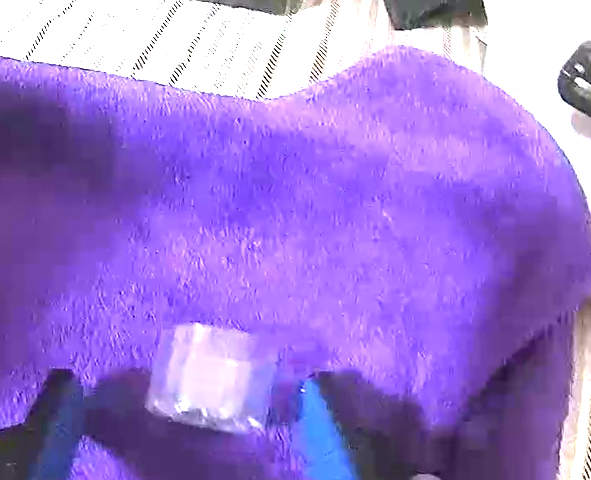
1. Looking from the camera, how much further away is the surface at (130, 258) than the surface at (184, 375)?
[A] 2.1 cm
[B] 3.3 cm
B
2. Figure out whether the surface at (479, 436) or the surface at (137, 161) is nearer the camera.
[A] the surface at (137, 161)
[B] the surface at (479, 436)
B
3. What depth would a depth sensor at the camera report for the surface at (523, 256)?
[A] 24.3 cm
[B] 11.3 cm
B
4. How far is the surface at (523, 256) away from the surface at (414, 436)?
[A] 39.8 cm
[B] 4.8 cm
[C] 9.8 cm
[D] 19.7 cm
B
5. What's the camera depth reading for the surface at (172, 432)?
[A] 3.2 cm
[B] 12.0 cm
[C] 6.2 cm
B
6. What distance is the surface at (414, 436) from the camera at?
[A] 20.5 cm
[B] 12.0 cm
B
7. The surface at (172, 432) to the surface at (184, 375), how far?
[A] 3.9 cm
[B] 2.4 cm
B
